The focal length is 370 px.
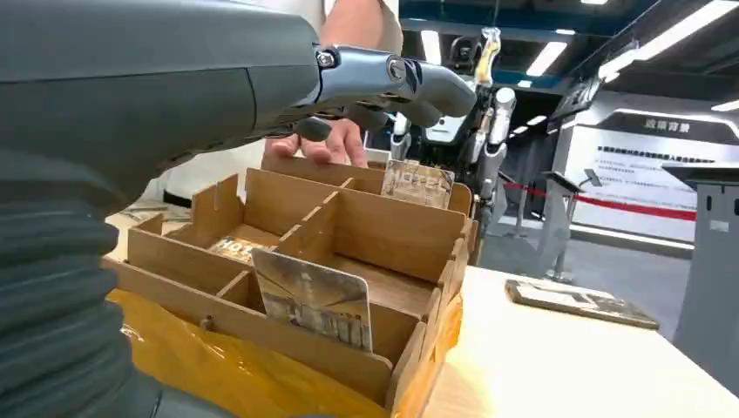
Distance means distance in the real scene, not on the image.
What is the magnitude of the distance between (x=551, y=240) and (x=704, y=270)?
2.080m

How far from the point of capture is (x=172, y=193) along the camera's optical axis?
71.8 centimetres

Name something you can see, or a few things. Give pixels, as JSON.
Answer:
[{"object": "upright card", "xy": [315, 299]}]

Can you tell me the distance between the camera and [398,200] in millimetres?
276

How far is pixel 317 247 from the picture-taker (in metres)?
0.275

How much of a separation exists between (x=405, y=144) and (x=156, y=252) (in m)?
2.018

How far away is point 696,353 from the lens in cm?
108.6

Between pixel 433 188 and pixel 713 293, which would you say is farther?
pixel 713 293

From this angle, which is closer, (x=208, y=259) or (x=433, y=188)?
(x=208, y=259)

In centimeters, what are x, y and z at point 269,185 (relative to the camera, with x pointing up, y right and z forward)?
(2.2, -9.0, 32.1)

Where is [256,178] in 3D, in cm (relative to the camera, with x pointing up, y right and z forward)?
(2.9, -10.2, 32.4)

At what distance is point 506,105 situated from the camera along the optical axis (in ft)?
6.174

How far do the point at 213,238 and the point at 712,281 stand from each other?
1.366 metres

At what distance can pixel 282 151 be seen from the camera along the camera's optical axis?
1.112 feet

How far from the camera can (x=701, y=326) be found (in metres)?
1.082

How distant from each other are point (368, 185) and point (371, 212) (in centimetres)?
4.0

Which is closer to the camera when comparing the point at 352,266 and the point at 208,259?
the point at 208,259

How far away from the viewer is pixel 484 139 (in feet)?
6.374
